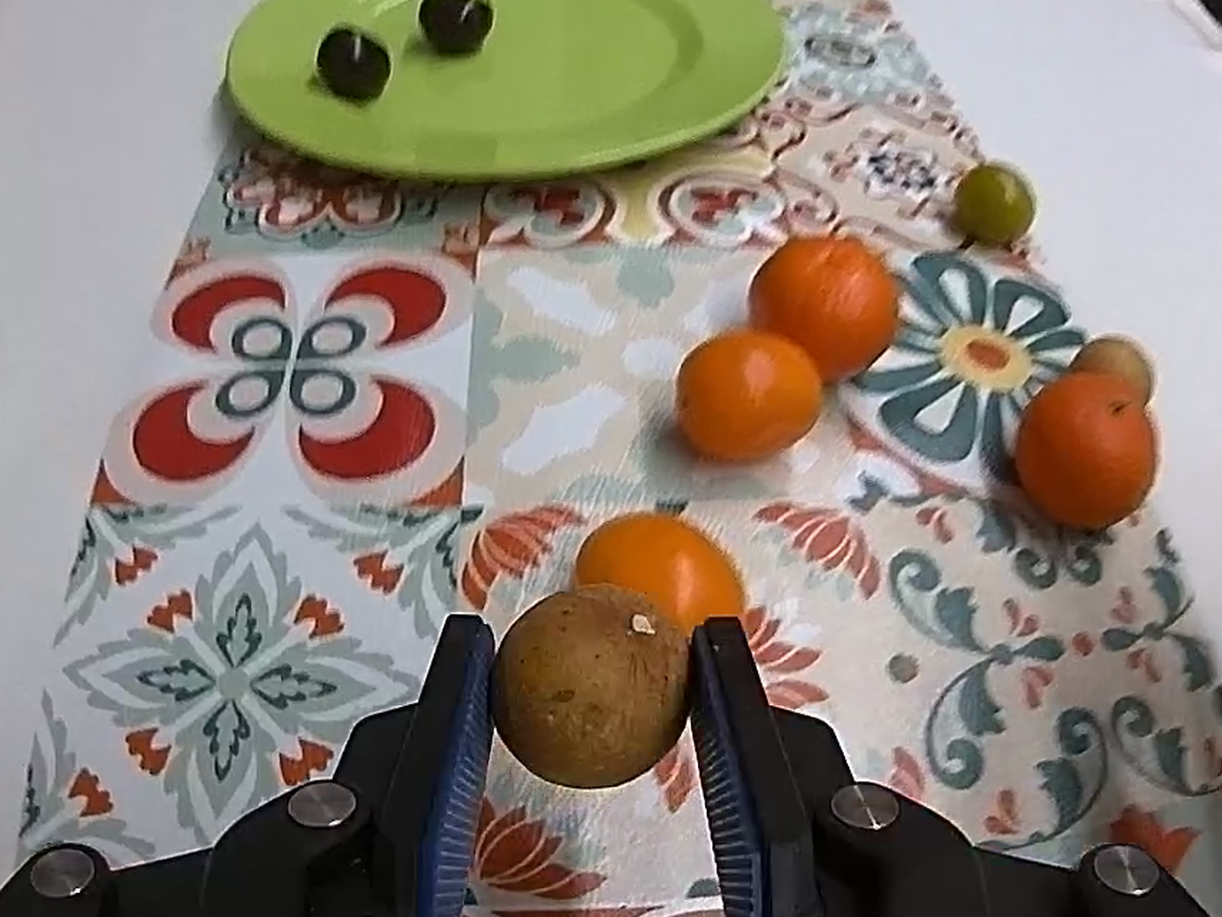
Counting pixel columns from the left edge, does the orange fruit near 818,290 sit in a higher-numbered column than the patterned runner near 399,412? yes
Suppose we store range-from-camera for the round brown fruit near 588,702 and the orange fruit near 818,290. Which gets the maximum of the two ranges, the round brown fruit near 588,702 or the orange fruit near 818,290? the orange fruit
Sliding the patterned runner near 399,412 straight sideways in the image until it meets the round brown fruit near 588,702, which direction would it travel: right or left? right
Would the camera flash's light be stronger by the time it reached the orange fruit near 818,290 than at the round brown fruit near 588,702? no
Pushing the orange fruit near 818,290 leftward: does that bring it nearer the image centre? yes
